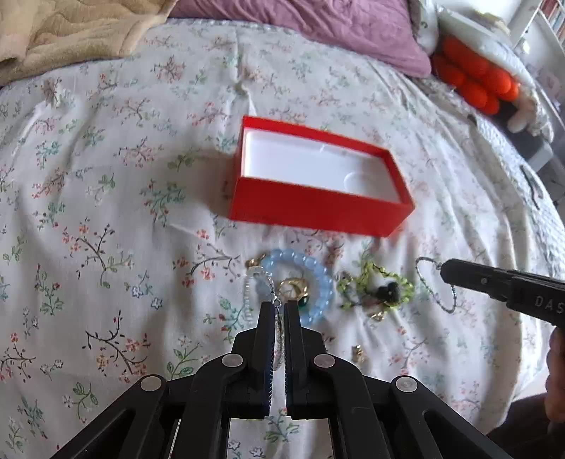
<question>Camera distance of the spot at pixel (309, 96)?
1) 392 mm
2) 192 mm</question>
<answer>1)</answer>
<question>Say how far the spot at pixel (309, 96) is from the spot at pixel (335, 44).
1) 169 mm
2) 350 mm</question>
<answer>2)</answer>
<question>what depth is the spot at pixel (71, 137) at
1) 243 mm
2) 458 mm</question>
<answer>1)</answer>
